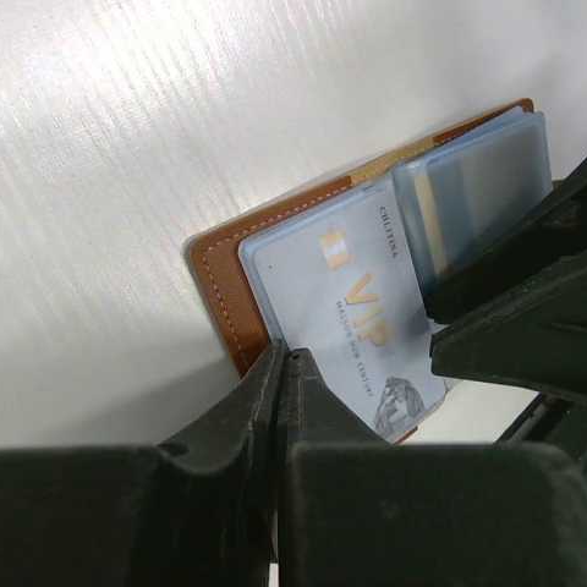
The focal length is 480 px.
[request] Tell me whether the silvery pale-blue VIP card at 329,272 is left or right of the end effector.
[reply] Right, I think.
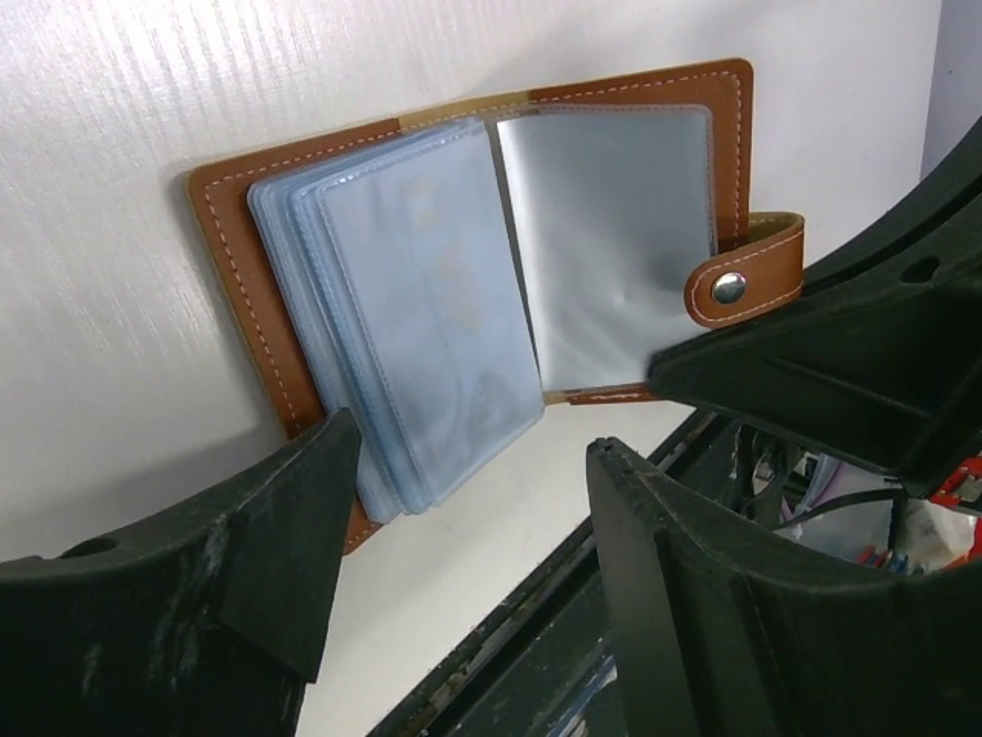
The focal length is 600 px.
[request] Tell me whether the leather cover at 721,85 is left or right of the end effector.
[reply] Right, I think.
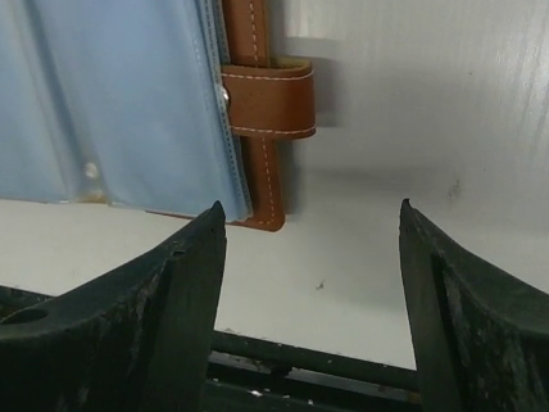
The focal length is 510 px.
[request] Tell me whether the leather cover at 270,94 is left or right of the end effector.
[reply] Left, I think.
